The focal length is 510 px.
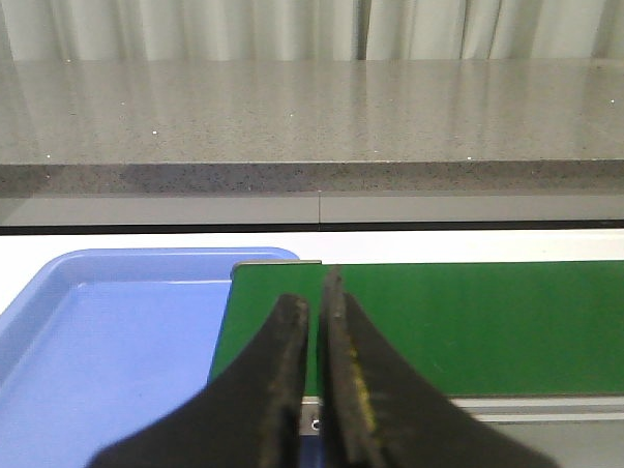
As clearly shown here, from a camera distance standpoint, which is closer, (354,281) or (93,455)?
(93,455)

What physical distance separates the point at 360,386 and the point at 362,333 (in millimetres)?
18

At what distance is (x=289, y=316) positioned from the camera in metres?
0.104

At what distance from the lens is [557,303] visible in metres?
0.395

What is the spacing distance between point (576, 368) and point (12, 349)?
0.442 m

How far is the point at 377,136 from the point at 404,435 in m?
0.623

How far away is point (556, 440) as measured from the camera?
1.134ft

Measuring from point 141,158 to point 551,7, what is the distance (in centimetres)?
90.6

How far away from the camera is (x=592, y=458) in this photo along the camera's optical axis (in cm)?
35.8

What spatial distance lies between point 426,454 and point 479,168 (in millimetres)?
563

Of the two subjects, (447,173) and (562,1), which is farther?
(562,1)

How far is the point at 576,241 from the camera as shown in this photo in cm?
60.1

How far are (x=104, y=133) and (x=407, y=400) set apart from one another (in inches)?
27.94

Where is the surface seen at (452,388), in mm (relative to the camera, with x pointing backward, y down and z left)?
(-326, 97, -89)

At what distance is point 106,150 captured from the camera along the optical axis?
635mm

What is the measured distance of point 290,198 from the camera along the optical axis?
2.024 feet

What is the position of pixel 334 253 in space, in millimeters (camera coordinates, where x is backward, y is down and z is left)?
(-599, 22, -27)

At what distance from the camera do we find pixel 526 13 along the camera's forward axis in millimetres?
1040

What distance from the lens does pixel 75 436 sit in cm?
38.1

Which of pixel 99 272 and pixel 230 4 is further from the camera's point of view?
pixel 230 4

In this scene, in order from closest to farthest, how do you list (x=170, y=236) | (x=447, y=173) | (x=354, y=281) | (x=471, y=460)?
1. (x=471, y=460)
2. (x=354, y=281)
3. (x=447, y=173)
4. (x=170, y=236)

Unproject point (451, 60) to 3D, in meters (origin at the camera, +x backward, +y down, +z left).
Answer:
(-1.087, -0.377, -0.303)

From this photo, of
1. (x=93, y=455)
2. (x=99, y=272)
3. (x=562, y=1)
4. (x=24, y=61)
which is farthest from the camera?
(x=24, y=61)
